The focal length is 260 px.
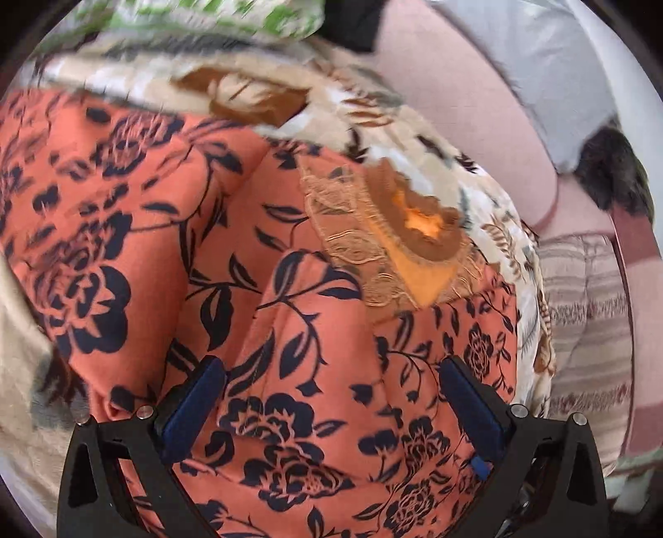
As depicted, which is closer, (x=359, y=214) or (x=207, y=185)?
(x=207, y=185)

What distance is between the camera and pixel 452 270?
0.266 metres

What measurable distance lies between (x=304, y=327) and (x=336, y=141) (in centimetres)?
17.3

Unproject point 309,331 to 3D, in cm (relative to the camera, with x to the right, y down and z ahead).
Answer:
(-1.2, 2.8, 14.9)

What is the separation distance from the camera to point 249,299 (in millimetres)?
143

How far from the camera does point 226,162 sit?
111 millimetres

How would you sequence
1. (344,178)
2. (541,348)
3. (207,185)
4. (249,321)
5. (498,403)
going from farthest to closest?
(541,348) > (344,178) > (249,321) > (207,185) > (498,403)

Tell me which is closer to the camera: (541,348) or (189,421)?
(189,421)

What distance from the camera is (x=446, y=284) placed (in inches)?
10.10

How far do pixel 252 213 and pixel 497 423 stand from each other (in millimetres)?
167

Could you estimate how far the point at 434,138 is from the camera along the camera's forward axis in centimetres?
34.1

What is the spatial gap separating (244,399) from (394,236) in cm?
17.9

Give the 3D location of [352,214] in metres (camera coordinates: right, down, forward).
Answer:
(0.018, -0.056, 0.197)

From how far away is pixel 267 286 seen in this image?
151mm

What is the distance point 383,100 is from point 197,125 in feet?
0.937

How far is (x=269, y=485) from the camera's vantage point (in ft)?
0.357

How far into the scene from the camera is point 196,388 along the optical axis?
7.8 centimetres
